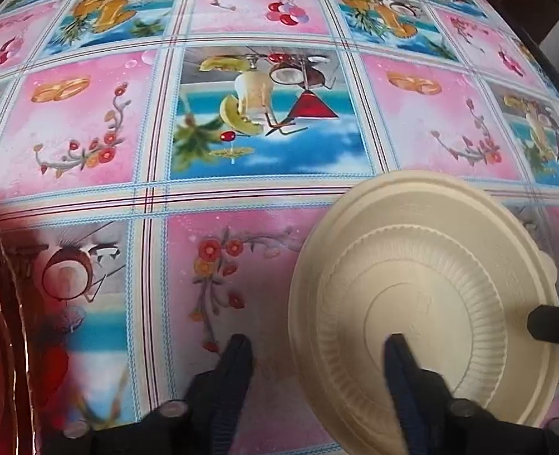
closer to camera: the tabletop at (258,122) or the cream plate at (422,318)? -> The cream plate sits closer.
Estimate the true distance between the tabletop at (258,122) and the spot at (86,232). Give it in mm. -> The distance is about 126 mm.
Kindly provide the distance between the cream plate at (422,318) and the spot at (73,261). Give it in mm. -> Around 192 mm, point to point.
